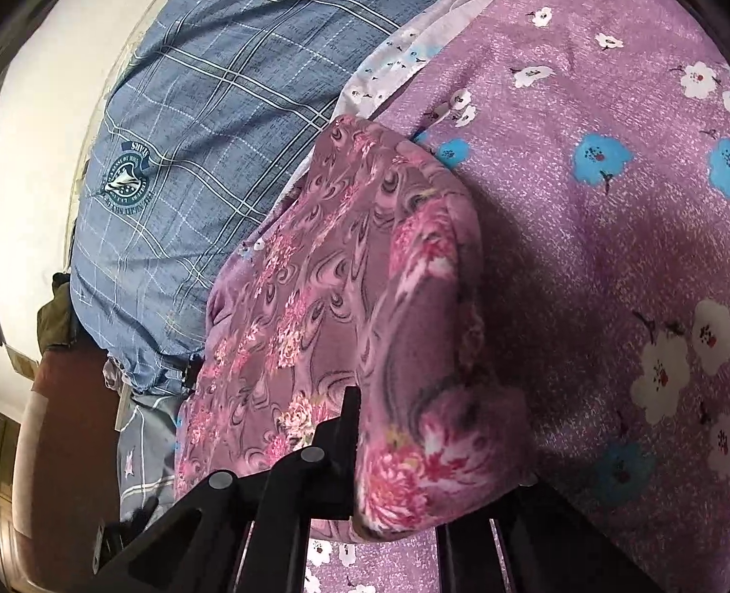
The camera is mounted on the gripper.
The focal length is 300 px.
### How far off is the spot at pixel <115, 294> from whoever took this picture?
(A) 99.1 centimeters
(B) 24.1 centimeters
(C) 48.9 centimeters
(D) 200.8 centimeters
(C) 48.9 centimeters

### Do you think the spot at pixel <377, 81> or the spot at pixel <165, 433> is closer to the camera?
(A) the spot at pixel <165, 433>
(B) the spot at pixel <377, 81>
(B) the spot at pixel <377, 81>

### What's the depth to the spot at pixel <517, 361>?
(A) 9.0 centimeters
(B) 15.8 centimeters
(A) 9.0 centimeters

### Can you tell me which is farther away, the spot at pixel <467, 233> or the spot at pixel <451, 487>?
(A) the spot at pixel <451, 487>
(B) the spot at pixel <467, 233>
(B) the spot at pixel <467, 233>

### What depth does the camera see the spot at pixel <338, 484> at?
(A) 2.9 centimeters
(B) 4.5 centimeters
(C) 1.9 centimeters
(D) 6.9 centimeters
(D) 6.9 centimeters

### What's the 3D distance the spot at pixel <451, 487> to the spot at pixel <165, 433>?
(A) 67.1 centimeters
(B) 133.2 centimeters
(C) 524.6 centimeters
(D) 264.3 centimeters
(A) 67.1 centimeters

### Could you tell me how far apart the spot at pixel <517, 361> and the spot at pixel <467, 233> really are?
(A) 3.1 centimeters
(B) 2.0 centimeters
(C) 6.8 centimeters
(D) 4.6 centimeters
(D) 4.6 centimeters

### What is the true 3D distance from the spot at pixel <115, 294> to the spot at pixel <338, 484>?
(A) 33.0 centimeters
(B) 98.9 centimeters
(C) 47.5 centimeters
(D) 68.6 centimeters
(D) 68.6 centimeters

